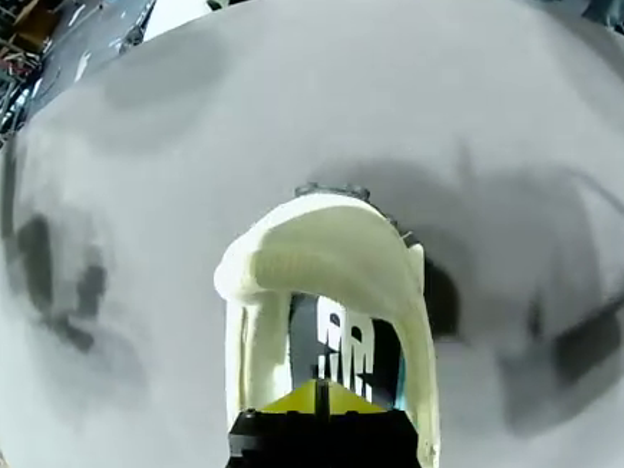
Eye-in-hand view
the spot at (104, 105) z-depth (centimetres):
23.1
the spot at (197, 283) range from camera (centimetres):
19.4
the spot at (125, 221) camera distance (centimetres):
21.0
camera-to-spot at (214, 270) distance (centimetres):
19.2
